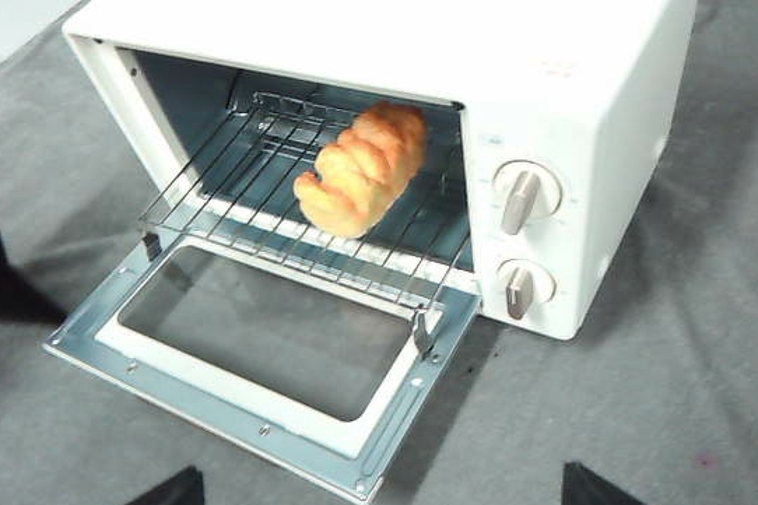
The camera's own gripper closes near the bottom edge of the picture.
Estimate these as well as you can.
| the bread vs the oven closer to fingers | bread |
